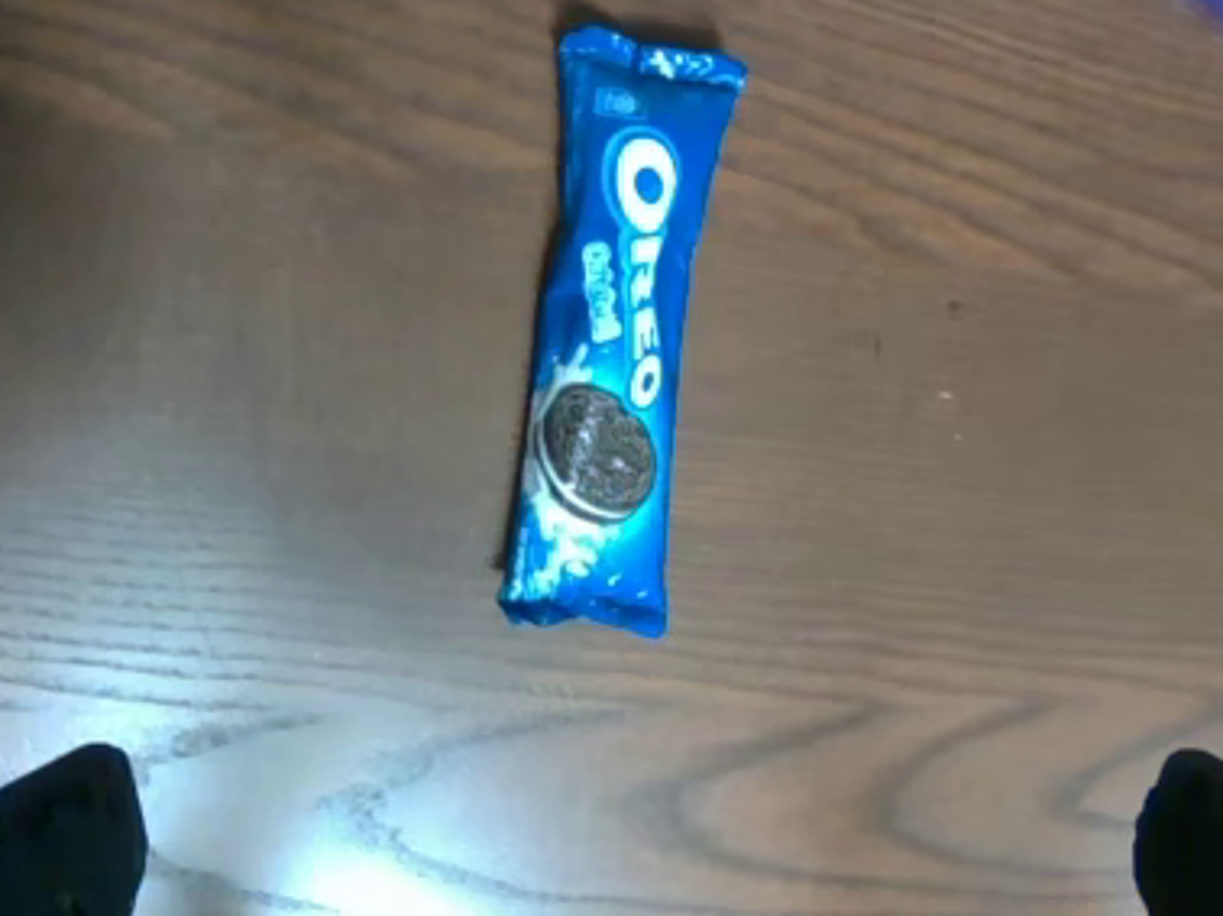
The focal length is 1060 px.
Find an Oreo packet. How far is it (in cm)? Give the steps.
Position in the image: (648, 95)
Edges: (591, 620), (655, 47)
Size in pixels = sqrt((655 - 591)^2 + (620 - 47)^2) = 577 px
Actual size: about 19.3 cm
Distance from the camera = focal length * actual size / size in pixels = 1060 * 19.3 / 577 = 35.5 cm
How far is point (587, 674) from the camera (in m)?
0.38
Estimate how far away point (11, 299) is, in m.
0.31
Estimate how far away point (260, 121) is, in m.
0.33
